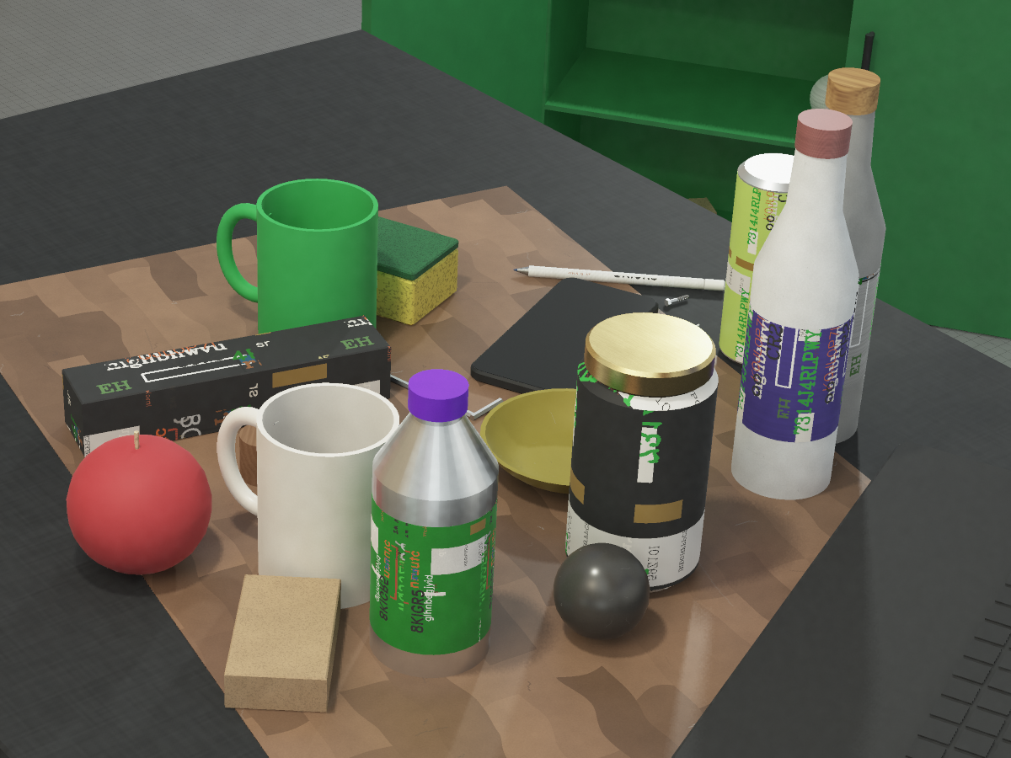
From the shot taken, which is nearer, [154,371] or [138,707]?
[138,707]

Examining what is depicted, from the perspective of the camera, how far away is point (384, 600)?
1.15 metres

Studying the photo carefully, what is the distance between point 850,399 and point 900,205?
1.68 metres

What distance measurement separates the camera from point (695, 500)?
47.94 inches

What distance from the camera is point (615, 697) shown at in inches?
45.58

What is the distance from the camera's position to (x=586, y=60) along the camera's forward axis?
3.25m

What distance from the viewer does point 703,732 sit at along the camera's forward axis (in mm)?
1118

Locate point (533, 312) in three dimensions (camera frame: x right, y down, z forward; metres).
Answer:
(0.019, -0.044, 1.498)

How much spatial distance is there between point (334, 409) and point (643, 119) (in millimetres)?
1895

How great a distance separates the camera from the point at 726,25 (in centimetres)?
321.4

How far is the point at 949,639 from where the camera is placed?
3.921 feet

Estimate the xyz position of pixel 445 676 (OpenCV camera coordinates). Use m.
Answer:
(-0.031, 0.155, 1.166)

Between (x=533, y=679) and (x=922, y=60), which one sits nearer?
(x=533, y=679)

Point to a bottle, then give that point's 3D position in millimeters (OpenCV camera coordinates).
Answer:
[433,535], at (-36, 78, 1120)

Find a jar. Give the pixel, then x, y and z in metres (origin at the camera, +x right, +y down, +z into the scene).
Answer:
(644, 442), at (0.073, 0.034, 1.183)

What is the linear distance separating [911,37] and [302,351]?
170.0 centimetres

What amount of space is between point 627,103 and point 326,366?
5.915 feet

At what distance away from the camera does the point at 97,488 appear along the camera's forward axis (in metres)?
1.20
